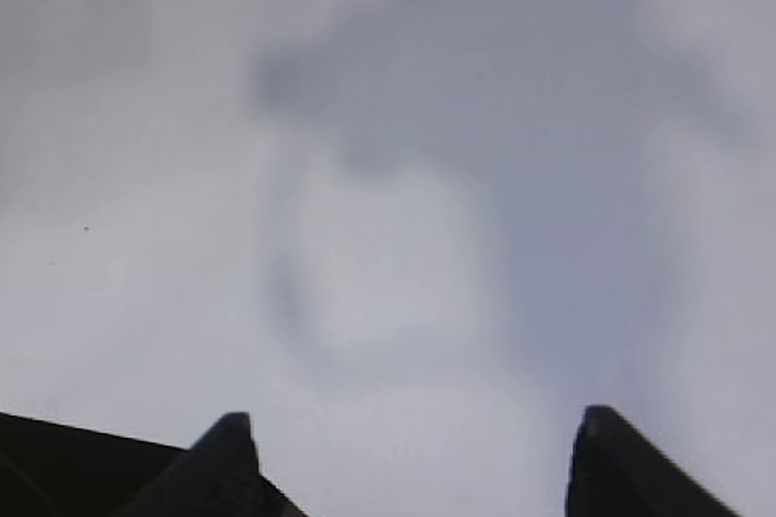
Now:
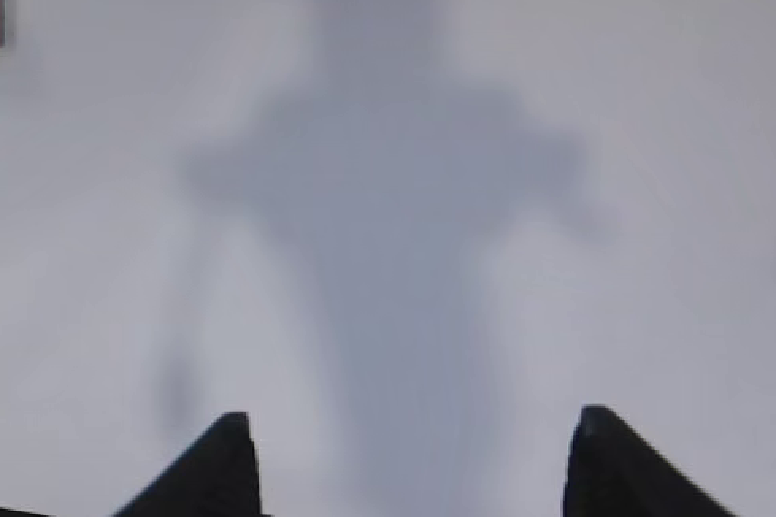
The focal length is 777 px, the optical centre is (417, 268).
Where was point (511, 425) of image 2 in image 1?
[699, 385]
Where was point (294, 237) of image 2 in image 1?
[462, 177]
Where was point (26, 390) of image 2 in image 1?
[196, 335]
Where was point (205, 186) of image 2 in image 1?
[368, 123]
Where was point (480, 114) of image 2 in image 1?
[677, 32]
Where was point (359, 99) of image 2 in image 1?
[536, 18]
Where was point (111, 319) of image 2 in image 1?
[276, 265]
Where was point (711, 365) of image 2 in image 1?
out of view
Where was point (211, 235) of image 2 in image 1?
[375, 176]
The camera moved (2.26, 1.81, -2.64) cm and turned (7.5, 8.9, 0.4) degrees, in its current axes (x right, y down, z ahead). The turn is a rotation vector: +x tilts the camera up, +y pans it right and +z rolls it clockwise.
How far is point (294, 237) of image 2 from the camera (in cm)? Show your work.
Same point in image 1: (462, 177)
Lens distortion: small
With the camera's turn undone = (462, 177) rotated by (-7.5, -8.9, -0.4) degrees = (341, 279)
Disparity in x = 341 - 294 = 47 px
Pixels from centre = 341 - 417 = -76 px
Depth = (focal length · move right - pixels from centre · move ahead) / disparity = (777 · 2.26 - (-76) · (-2.64)) / 47 = (1756.02 - 200.64) / 47 = 1555.38 / 47 = 33.1 cm
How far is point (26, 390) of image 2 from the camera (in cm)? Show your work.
Same point in image 1: (196, 335)
Lens distortion: small
With the camera's turn undone = (196, 335) rotated by (-7.5, -8.9, -0.4) degrees = (53, 449)
Disparity in y = 449 - 390 = 59 px
Pixels from centre = 449 - 268 = 181 px
Depth = (focal length · move down - pixels from centre · move ahead) / disparity = (777 · 1.81 - 181 · (-2.64)) / 59 = (1406.37 - (-477.84)) / 59 = 1884.21 / 59 = 31.9 cm
